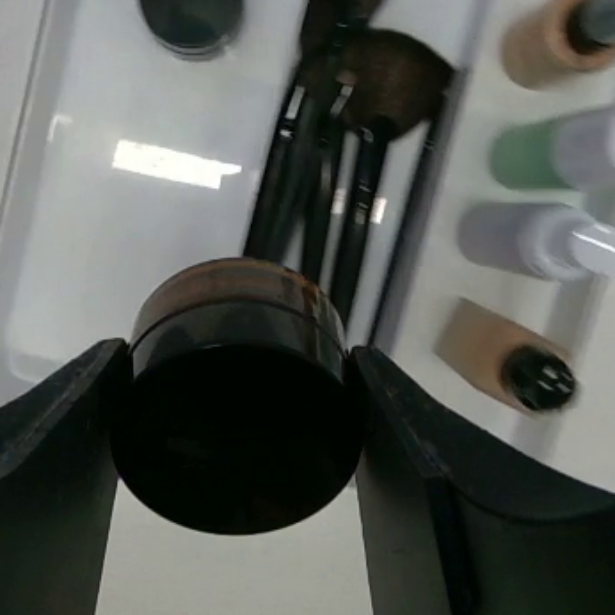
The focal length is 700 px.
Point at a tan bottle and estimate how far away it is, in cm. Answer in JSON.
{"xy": [519, 368], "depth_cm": 26.1}
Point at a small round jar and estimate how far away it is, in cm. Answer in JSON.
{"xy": [240, 427], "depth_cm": 12.0}
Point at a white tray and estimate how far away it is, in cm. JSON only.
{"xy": [93, 230], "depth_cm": 34.3}
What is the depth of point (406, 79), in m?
0.33
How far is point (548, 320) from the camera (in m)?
0.36
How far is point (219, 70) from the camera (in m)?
0.34
